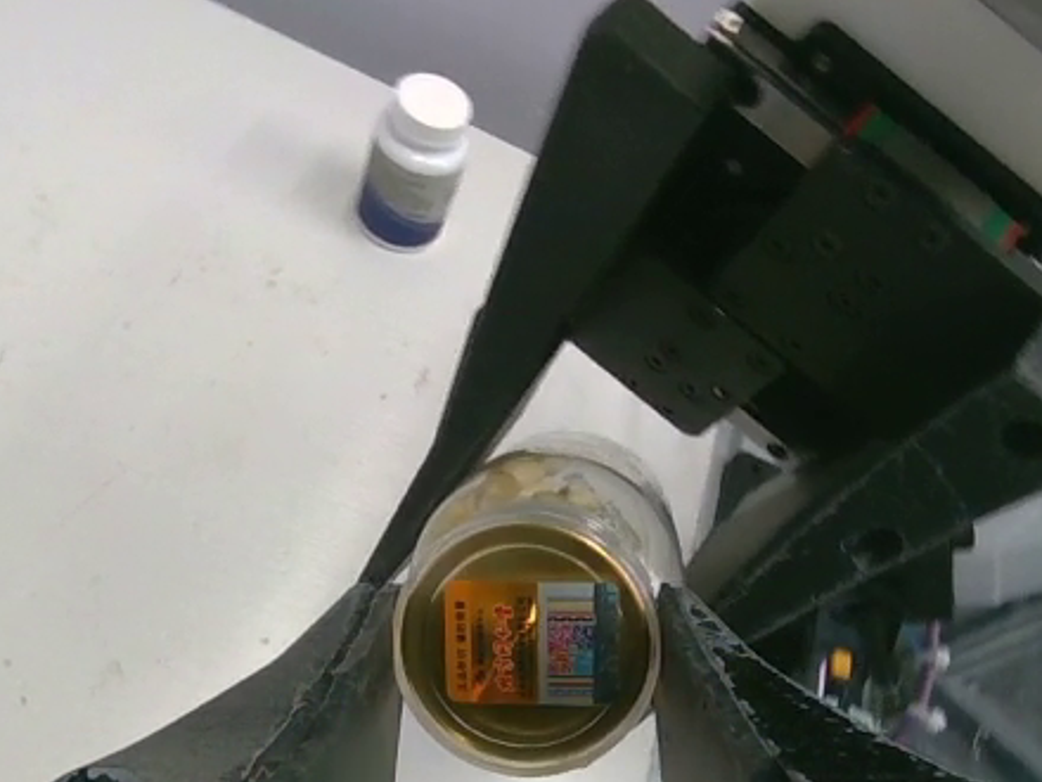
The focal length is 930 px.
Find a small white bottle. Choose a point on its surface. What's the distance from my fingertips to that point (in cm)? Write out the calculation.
Where the fingertips would meet: at (532, 607), depth: about 14.9 cm
Small white bottle: at (417, 159), depth: about 46.9 cm
Forward = object depth - fingertip depth = 46.9 - 14.9 = 32.0 cm
Right of the fingertips: about -5.8 cm
Down from the fingertips: about -18.8 cm
Distance = sqrt(forward^2 + right^2 + down^2) = sqrt(32.0^2 + (-5.8)^2 + (-18.8)^2) = 37.6 cm
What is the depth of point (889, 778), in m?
0.07
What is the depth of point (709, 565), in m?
0.20
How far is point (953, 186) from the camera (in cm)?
13.6
